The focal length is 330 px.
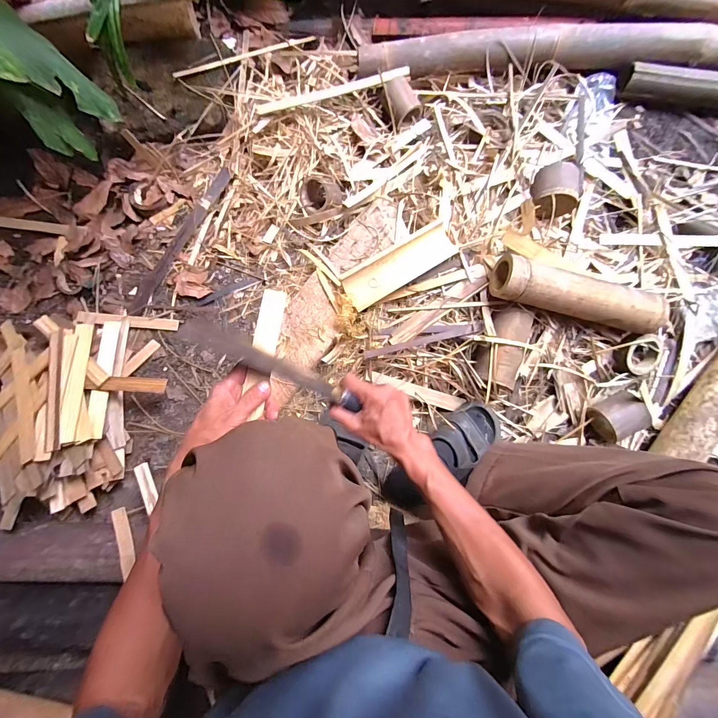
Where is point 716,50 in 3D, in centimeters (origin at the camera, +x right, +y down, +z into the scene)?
(77.4, -66.9, 69.2)

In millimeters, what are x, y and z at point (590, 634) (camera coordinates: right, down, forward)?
(245, 290, 349)

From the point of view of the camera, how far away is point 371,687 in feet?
0.857

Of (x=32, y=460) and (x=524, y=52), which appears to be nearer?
(x=32, y=460)

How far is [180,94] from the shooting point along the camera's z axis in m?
0.714

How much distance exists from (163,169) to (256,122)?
0.237m

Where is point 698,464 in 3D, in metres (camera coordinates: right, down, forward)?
(0.372, 0.115, 0.357)

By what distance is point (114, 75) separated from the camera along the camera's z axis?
664 millimetres

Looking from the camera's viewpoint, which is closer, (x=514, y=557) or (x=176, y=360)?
(x=514, y=557)

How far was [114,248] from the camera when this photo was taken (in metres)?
0.729

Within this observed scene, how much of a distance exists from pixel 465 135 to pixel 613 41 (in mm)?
352

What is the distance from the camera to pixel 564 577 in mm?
372

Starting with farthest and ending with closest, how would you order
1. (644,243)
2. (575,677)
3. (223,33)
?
(223,33) > (644,243) > (575,677)

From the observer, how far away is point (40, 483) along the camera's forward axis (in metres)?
0.584

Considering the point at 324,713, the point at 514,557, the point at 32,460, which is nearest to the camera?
the point at 324,713

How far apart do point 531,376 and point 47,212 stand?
1.136 meters

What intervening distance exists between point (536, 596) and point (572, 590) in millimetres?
72

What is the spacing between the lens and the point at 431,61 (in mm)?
724

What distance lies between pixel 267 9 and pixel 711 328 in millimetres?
1242

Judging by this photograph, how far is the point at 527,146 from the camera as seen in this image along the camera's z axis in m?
0.732

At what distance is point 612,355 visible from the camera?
68.4 cm

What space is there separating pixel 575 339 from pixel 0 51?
1.063 meters

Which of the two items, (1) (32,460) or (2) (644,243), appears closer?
(1) (32,460)
